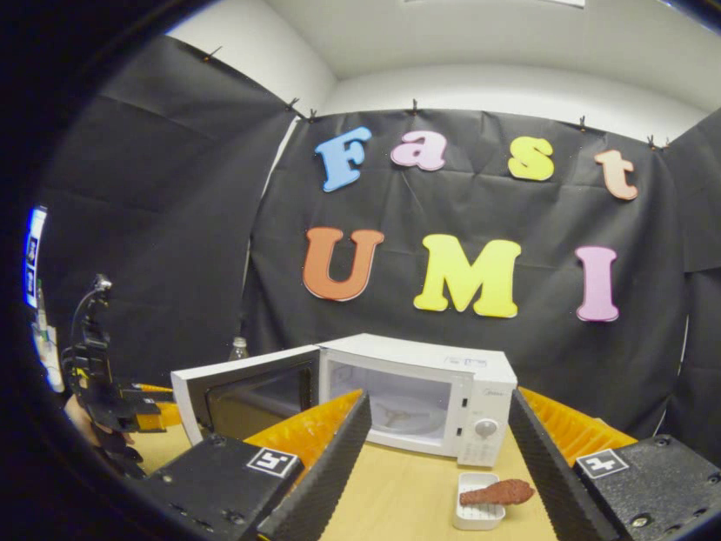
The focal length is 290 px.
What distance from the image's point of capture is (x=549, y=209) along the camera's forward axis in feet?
2.796

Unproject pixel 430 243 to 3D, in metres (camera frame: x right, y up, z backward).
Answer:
(0.258, 0.113, -1.007)

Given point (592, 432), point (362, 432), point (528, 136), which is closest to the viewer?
point (592, 432)

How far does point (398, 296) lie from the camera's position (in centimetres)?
100.1

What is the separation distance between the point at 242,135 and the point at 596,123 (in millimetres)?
1720

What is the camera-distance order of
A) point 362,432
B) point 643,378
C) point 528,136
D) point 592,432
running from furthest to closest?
1. point 528,136
2. point 643,378
3. point 362,432
4. point 592,432

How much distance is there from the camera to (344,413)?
0.120 m

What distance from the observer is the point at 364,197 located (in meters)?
1.117

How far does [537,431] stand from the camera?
0.250ft

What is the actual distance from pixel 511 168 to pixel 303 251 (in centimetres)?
94.8

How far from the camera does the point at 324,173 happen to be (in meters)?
1.222

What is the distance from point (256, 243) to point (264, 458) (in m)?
1.214

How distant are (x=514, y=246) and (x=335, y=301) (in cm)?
71.1

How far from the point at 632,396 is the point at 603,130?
1356mm

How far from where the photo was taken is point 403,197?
108.4 centimetres

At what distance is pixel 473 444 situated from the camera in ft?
1.342

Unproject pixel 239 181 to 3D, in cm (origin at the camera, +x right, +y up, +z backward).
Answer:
(-54.9, 43.1, -109.0)

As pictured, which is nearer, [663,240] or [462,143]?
[663,240]

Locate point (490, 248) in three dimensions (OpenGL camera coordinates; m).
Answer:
(0.459, 0.095, -0.919)

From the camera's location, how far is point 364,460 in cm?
46.9

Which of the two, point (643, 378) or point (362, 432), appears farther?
point (643, 378)

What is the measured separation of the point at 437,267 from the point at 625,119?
4.953 ft
